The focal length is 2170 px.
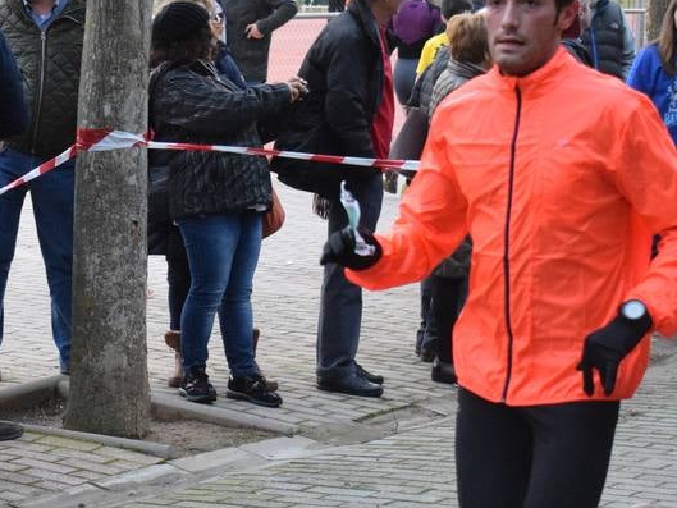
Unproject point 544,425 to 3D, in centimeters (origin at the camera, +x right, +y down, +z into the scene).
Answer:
(44, 37, 474)

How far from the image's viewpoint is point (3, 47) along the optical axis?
27.6 feet

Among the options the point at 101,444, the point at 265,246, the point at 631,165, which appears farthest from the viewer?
the point at 265,246

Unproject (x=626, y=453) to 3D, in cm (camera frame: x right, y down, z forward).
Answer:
(117, 81, 894)

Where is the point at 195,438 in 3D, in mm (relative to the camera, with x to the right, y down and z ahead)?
(-591, 762, 8950)

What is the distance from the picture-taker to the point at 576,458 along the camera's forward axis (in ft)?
15.5

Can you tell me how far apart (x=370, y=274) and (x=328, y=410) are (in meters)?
4.65

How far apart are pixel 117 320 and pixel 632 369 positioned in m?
4.31

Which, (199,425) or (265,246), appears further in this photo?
(265,246)

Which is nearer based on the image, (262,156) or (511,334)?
(511,334)

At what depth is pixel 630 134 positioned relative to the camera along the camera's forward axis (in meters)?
4.77

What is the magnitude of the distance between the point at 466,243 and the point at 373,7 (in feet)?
3.76

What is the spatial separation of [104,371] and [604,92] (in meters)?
4.30

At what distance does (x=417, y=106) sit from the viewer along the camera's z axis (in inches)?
425

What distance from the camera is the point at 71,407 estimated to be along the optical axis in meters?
8.86

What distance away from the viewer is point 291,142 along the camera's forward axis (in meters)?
9.89

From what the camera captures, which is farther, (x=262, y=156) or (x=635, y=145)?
(x=262, y=156)

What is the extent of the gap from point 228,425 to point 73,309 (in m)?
0.89

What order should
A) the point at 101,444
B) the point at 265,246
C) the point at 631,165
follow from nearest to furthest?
the point at 631,165 → the point at 101,444 → the point at 265,246

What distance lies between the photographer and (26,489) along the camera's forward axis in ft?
25.6

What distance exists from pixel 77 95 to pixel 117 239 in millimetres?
843

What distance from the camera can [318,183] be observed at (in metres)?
9.85

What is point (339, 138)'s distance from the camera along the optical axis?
9818mm
